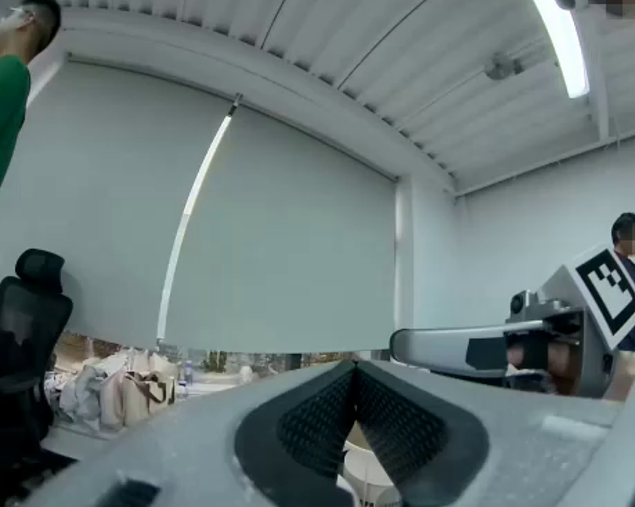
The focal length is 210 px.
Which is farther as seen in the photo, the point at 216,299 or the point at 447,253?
the point at 447,253

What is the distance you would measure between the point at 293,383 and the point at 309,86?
6.609ft

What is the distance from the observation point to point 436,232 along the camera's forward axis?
212.4 cm

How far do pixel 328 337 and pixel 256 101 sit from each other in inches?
78.61

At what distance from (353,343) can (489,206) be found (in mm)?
2401

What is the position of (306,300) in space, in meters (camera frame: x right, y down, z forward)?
(-0.083, 0.332, 1.471)

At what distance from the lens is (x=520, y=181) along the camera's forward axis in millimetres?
1768

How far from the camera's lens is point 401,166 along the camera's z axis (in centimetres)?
211.8

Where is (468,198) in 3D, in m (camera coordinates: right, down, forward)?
(2.082, -0.803, 2.419)

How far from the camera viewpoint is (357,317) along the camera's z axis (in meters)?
1.63

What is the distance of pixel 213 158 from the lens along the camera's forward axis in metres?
1.36

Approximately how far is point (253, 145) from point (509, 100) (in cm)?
236.4

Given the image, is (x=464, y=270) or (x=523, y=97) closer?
(x=523, y=97)

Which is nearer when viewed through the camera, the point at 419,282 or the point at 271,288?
the point at 271,288

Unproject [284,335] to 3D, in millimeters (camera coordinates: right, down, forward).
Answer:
(-229, 537, 1343)

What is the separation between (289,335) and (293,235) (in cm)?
69.6

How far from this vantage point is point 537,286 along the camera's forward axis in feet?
4.70

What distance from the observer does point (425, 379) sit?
2.93 inches

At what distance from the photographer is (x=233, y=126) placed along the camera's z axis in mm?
1462

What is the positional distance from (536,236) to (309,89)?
8.887 ft

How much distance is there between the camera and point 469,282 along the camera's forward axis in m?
2.14
